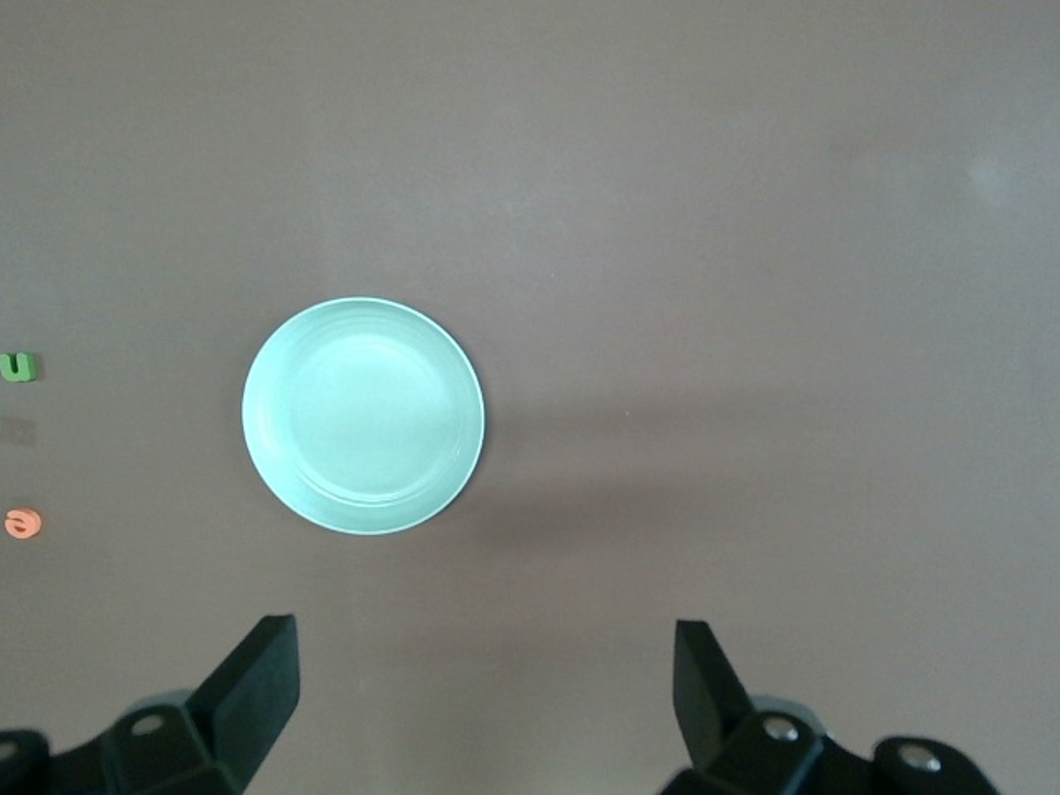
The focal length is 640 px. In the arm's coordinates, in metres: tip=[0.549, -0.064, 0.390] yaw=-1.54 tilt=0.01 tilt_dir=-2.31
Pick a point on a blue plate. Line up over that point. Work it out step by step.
Blue plate: at (361, 398)
Where the gripper would land: (514, 414)
Gap right in the picture ≈ -0.130 m
Gap up in the picture ≈ 0.016 m
Picture right, in the arm's axes = (cos(yaw), sin(yaw)) = (cos(-1.54), sin(-1.54)) = (0.031, -1.000)
Picture up, in the arm's axes = (-sin(yaw), cos(yaw)) = (1.000, 0.031)
Move = gap right × picture right + gap up × picture up = -0.130 × (0.031, -1.000) + 0.016 × (1.000, 0.031) = (0.012, 0.130) m
New position = tip + move = (0.549, -0.064) + (0.012, 0.130) = (0.561, 0.066) m
Distance to move = √(0.012² + 0.130²) = 0.131 m
Lined up before moving (within 0.02 m)? 0.131 ≥ 0.02, so no
